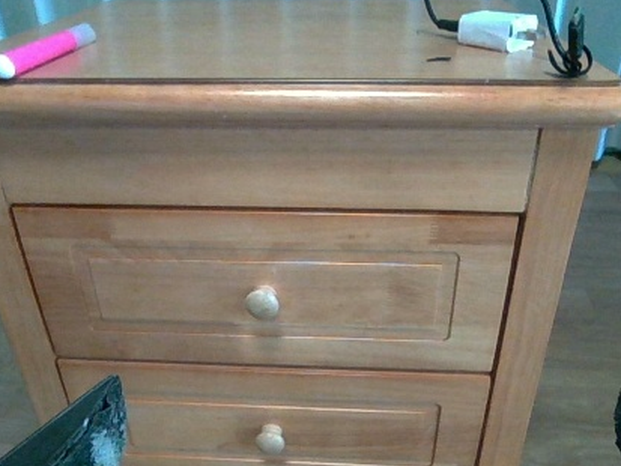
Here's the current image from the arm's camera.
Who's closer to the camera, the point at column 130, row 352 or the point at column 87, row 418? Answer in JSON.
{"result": "point at column 87, row 418"}

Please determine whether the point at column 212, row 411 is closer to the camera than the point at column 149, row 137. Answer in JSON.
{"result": false}

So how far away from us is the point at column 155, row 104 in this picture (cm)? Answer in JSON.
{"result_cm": 38.4}

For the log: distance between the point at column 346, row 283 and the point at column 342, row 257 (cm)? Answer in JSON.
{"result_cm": 2.3}

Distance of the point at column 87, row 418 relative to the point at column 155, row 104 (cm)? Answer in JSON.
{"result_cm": 32.5}

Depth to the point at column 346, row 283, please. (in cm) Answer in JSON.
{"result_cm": 45.5}

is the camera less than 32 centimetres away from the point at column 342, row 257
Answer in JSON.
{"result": false}

